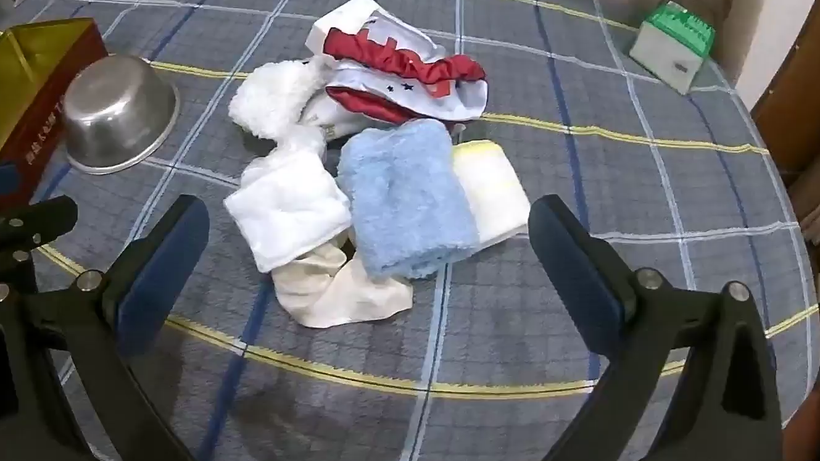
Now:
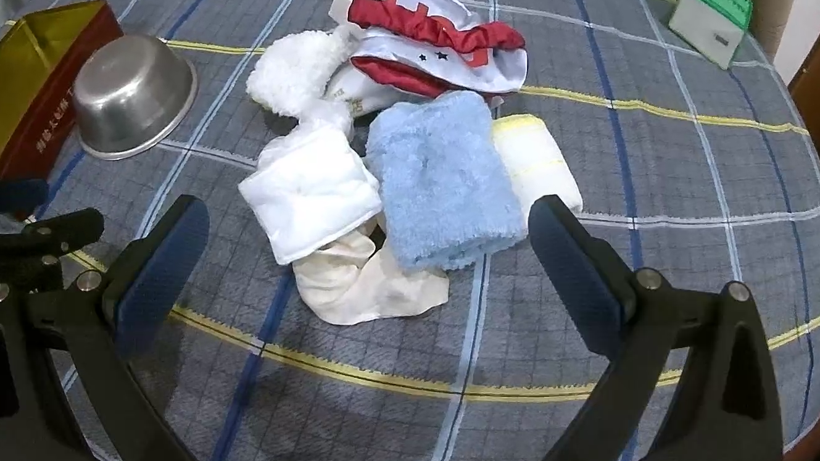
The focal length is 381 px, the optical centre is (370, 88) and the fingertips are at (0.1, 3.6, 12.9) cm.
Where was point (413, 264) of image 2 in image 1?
[380, 272]
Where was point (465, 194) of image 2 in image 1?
[426, 212]
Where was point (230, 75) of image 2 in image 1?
[211, 98]
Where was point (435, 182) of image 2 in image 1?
[399, 201]
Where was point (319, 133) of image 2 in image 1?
[297, 155]
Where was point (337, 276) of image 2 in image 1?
[312, 284]
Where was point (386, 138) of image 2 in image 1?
[356, 161]
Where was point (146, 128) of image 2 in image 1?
[132, 145]
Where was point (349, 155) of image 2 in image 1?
[323, 175]
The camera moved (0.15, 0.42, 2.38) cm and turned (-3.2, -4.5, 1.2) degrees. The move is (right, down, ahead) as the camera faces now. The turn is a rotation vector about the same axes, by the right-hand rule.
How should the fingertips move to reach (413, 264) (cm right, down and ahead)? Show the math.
Match in image 1: (380, 272)
Lens distortion: too large to triangulate
Depth by eye ≈ 15.3 cm
Right of the camera ≈ 1.9 cm
Down from the camera ≈ 7.7 cm
From the fingertips = (right, down, depth) − fingertips = (1.9, 7.7, 15.3) − (0.1, 3.6, 12.9) = (1.8, 4.1, 2.4) cm
Would the fingertips close on that exact spot? no
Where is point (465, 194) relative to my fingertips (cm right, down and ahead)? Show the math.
Match in image 1: (426, 212)
Lens distortion: small
Corrected for the turn = (426, 212) rotated by (3.2, 4.5, -1.2) degrees = (458, 189)
Disparity in x = 458 − 465 = -7 px, too small to triangulate
Depth by eye ≈ 16.0 cm
Right of the camera ≈ 4.2 cm
Down from the camera ≈ 4.7 cm
From the fingertips = (right, down, depth) − fingertips = (4.2, 4.7, 16.0) − (0.1, 3.6, 12.9) = (4.1, 1.1, 3.1) cm
Would the fingertips close on that exact spot? no
